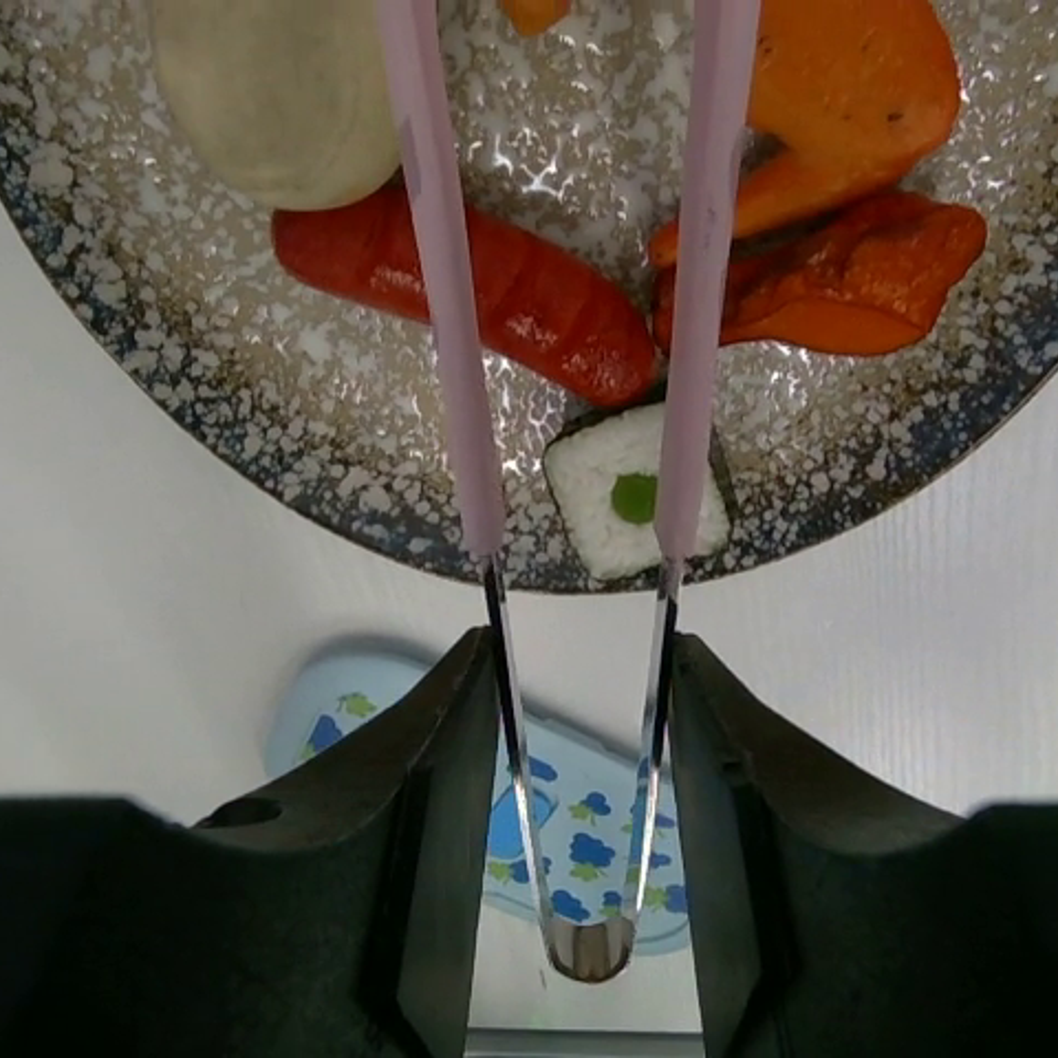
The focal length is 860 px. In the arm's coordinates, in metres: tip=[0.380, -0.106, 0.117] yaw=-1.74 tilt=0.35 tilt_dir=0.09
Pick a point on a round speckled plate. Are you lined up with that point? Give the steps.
Round speckled plate: at (223, 417)
Where the gripper would land: (621, 468)
Gap right in the image ≈ -0.110 m
Gap up in the image ≈ 0.002 m
Image right, in the arm's axes = (cos(yaw), sin(yaw)) = (cos(-1.74), sin(-1.74)) = (-0.168, -0.986)
Image up, in the arm's axes = (-sin(yaw), cos(yaw)) = (0.986, -0.168)
Move = gap right × image right + gap up × image up = -0.110 × (-0.168, -0.986) + 0.002 × (0.986, -0.168) = (0.020, 0.108) m
Target = tip + move = (0.380, -0.106) + (0.020, 0.108) = (0.400, 0.002) m
Length of the move = √(0.020² + 0.108²) = 0.110 m
Lined up (within 0.02 m)? 0.110 ≥ 0.02, so no
